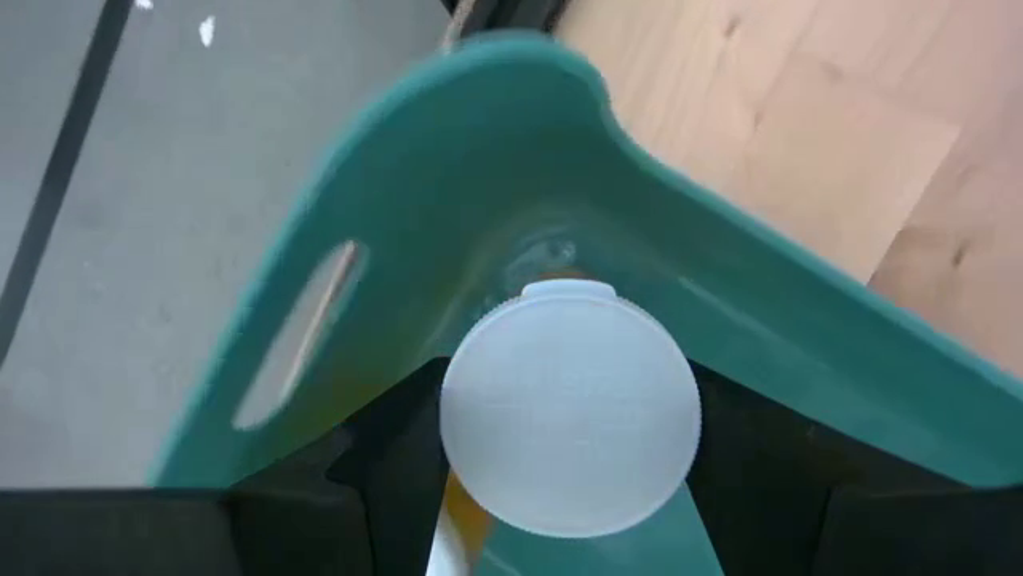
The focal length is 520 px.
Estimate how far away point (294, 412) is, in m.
0.114
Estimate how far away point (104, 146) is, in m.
1.182
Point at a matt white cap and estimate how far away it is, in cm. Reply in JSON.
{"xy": [569, 407], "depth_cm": 8.5}
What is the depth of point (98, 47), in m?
1.159
